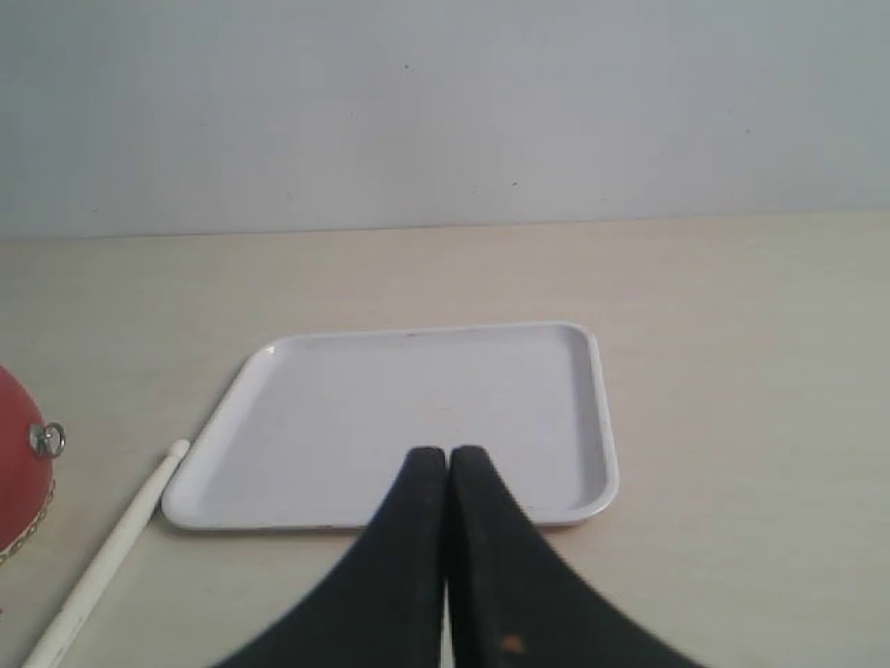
[request] The tray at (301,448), left or right of the fingertips, and how much?
[reply] 3.5 inches left
